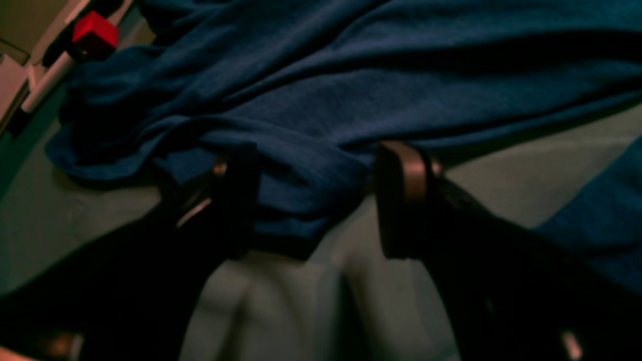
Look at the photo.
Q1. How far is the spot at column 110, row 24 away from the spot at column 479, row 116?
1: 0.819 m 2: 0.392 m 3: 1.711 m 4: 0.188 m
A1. 2: 0.392 m

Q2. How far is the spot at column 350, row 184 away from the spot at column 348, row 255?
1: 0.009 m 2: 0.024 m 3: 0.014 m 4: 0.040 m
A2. 4: 0.040 m

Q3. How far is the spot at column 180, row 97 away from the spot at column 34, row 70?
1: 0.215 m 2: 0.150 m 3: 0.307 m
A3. 3: 0.307 m

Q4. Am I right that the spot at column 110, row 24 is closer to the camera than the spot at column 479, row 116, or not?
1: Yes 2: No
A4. 2: No

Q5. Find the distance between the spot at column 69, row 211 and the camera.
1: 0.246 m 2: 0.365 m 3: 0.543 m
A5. 1: 0.246 m

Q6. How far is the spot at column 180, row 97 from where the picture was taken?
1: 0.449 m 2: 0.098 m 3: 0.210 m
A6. 3: 0.210 m

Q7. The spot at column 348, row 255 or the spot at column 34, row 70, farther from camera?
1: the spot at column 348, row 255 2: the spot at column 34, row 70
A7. 2: the spot at column 34, row 70

